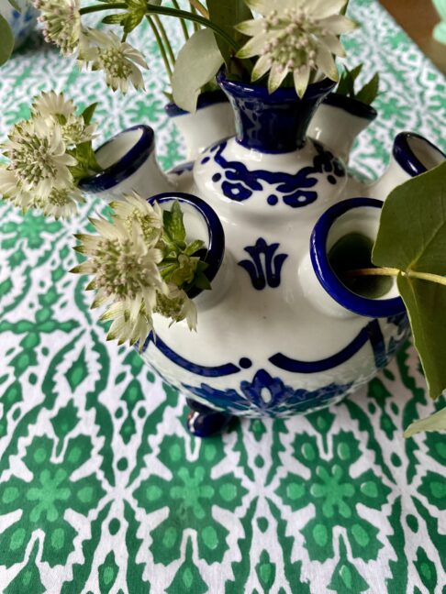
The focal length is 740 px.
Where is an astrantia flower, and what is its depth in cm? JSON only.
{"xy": [122, 276], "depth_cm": 22.8}
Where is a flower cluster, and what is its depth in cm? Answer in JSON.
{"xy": [138, 269], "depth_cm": 23.0}
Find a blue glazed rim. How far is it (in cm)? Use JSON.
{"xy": [329, 273], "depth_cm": 25.4}
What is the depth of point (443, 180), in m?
0.24
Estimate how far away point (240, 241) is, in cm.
30.2
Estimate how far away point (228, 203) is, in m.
0.30
